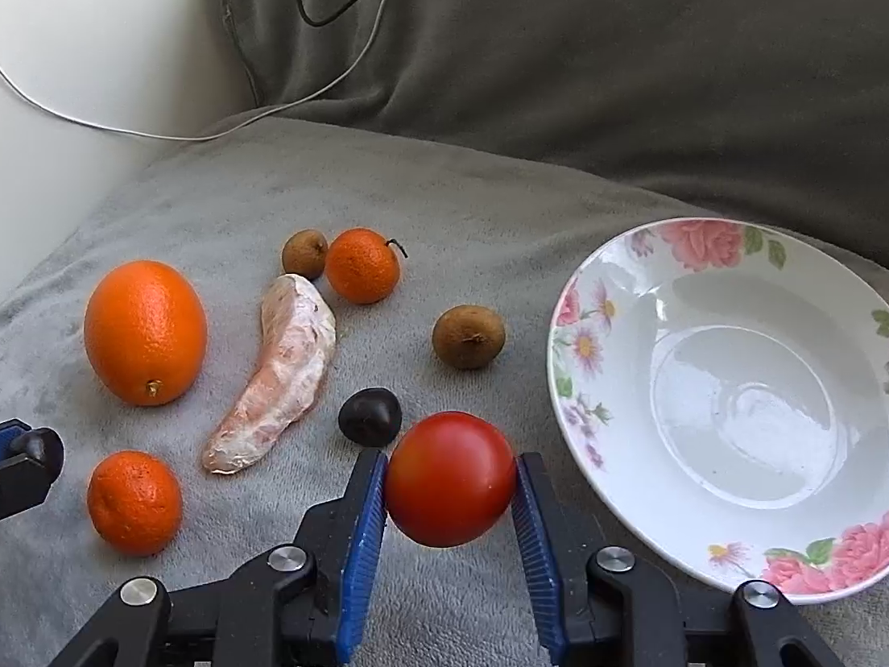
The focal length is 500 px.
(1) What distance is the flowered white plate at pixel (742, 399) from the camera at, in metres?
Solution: Seen from the camera, the flowered white plate at pixel (742, 399) lies at a depth of 0.179 metres.
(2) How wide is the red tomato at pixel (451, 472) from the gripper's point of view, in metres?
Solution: The breadth of the red tomato at pixel (451, 472) is about 0.029 metres.
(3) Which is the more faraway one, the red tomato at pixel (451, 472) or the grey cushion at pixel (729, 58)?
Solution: Of the pair the red tomato at pixel (451, 472) and the grey cushion at pixel (729, 58), the one farther out is the grey cushion.
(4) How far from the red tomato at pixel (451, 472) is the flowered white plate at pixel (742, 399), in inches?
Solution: The 3D distance between the flowered white plate at pixel (742, 399) and the red tomato at pixel (451, 472) comes to 5.6 inches.
